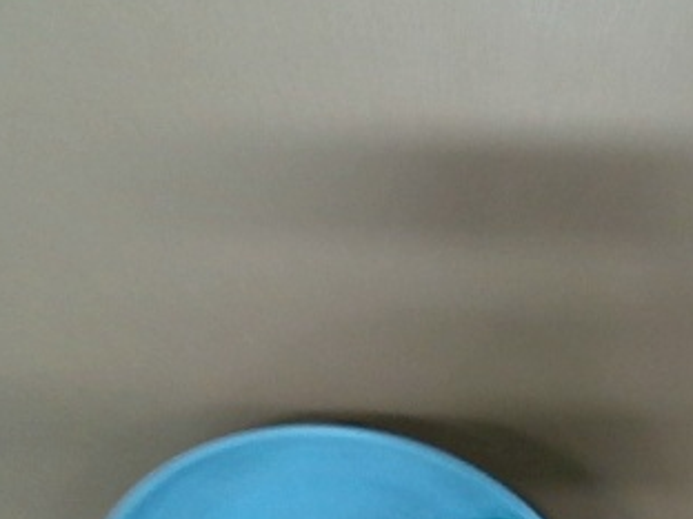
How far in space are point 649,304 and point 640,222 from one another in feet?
0.09

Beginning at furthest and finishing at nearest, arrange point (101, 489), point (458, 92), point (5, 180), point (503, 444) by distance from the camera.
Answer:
point (101, 489) → point (5, 180) → point (503, 444) → point (458, 92)

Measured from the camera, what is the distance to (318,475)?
311 millimetres

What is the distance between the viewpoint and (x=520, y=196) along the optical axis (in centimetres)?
27.7

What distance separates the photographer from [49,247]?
1.052ft

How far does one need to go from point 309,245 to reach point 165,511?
0.11 m

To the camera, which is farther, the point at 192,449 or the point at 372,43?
the point at 192,449

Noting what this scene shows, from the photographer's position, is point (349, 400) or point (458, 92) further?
point (349, 400)

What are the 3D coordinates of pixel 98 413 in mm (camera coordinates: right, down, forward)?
(-90, 58, 333)

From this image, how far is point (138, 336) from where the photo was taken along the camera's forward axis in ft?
1.05

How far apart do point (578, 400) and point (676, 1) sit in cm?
13.3

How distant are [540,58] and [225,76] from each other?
0.10m

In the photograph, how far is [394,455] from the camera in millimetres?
300

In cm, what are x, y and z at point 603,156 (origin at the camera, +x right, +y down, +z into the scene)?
(8.1, -3.3, 26.7)

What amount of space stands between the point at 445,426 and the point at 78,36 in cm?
17.6

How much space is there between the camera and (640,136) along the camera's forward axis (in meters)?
0.26

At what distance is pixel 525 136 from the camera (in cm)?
27.2

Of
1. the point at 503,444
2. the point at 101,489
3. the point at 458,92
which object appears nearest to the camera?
the point at 458,92

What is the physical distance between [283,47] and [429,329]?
10.2 cm

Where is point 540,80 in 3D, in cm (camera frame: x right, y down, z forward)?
(6.0, -5.6, 26.7)

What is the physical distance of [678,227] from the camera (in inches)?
10.50

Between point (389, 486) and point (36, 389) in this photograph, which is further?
point (36, 389)

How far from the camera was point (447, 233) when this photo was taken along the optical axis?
0.936ft
